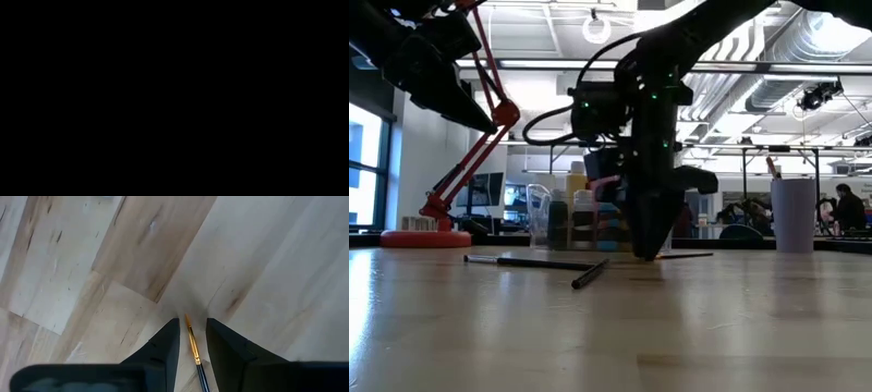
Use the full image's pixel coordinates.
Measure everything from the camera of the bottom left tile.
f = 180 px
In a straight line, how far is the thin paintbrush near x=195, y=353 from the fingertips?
2.0 centimeters
